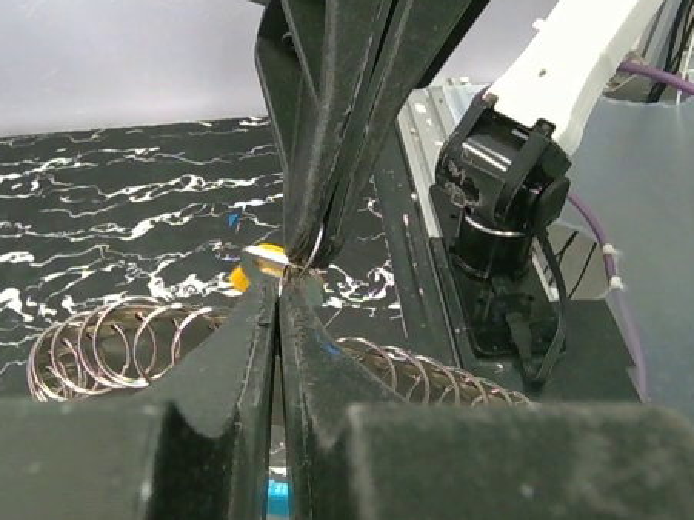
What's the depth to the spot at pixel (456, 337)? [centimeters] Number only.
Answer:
49.5
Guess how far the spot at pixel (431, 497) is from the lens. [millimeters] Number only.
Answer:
34
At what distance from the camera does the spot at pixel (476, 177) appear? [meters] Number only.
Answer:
0.439
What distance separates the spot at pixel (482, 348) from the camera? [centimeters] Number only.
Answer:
48.2
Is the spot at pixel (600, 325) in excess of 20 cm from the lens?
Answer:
yes
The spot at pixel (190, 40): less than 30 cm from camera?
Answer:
no
